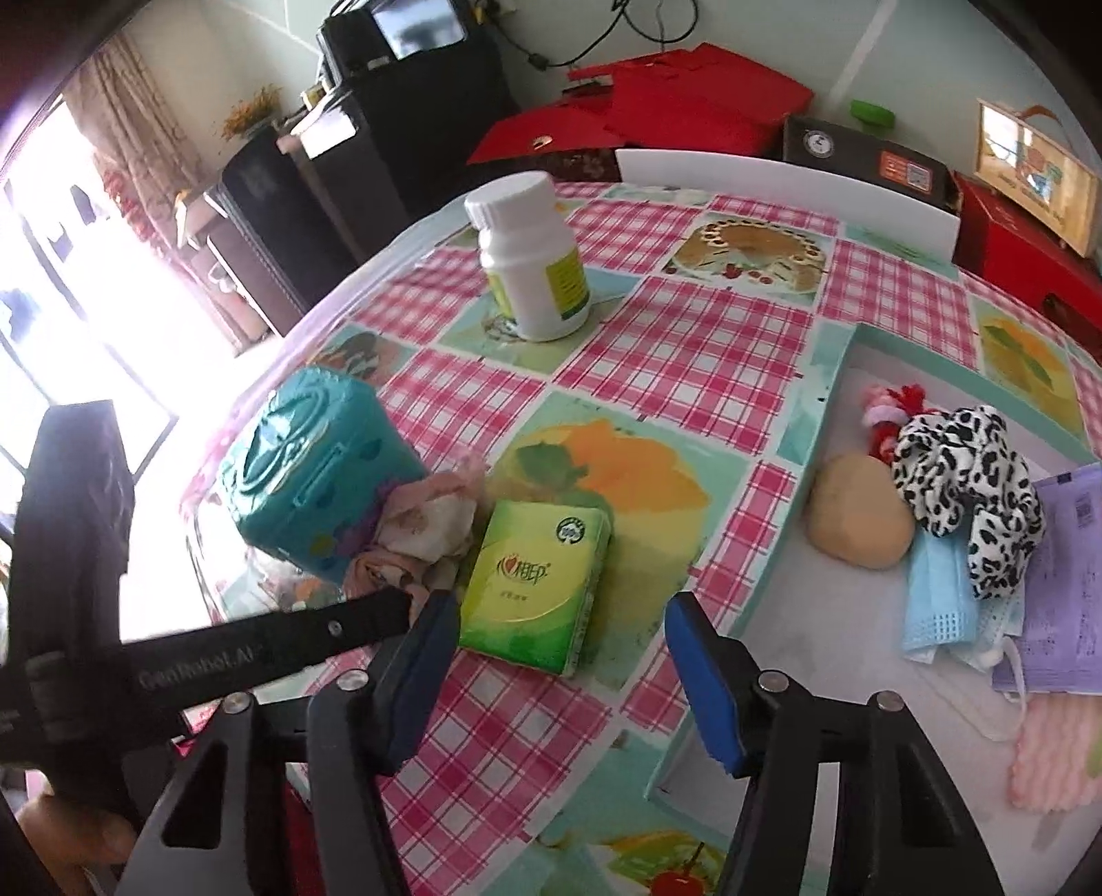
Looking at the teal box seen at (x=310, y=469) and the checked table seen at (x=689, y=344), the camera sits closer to the teal box.
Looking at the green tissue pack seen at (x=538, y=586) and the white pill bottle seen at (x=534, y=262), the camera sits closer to the green tissue pack.
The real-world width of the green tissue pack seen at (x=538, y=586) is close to 0.049 m.
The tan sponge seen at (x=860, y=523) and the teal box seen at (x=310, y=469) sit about 0.205 m from each other.
